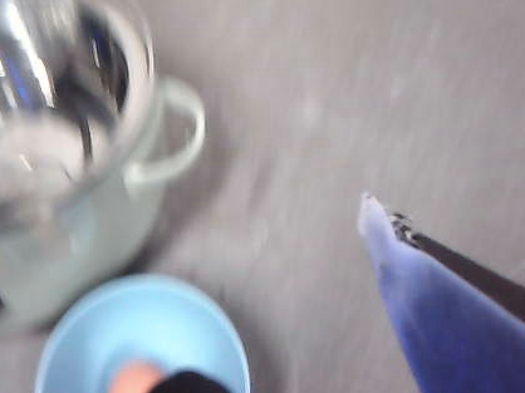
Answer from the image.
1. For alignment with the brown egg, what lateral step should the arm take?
It comes to 2.7 centimetres left.
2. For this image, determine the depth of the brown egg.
Depth: 33.4 centimetres.
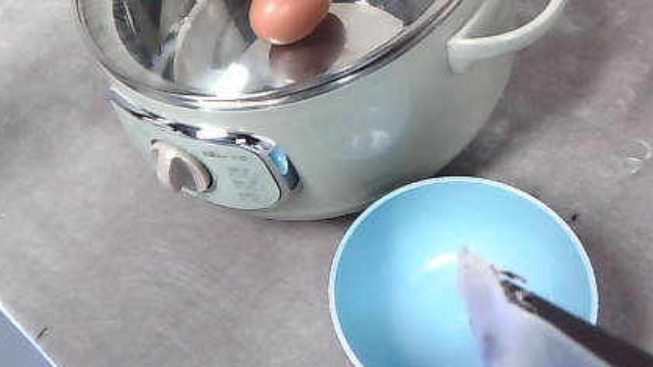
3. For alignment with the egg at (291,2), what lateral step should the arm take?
It comes to 3.9 centimetres right.
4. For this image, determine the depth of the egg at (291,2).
Depth: 43.0 centimetres.
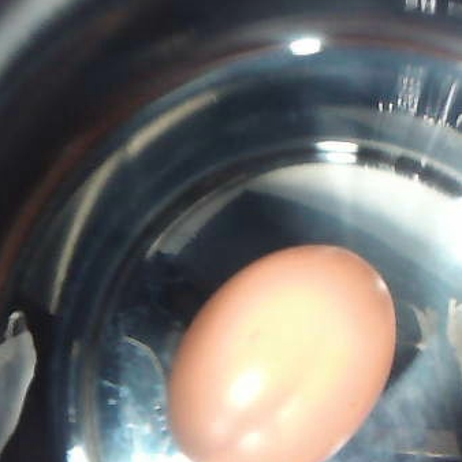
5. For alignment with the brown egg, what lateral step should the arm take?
It comes to 0.7 centimetres right.
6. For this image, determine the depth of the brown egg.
Depth: 12.2 centimetres.
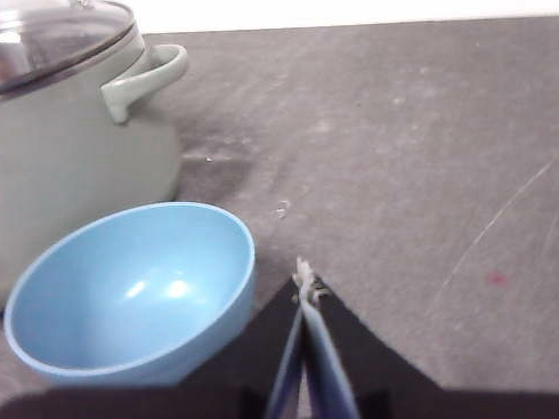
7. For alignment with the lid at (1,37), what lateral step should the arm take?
It comes to 24.5 centimetres left.
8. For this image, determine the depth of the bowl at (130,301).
Depth: 30.0 centimetres.
